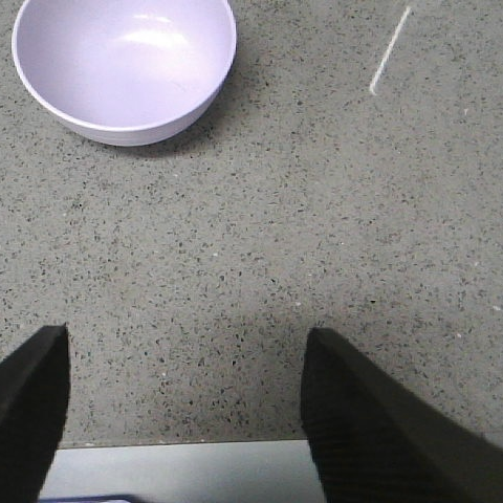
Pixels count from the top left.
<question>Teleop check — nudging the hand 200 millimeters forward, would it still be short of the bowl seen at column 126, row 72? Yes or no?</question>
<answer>Yes</answer>
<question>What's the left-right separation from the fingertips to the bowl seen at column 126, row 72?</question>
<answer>Left 0.042 meters</answer>
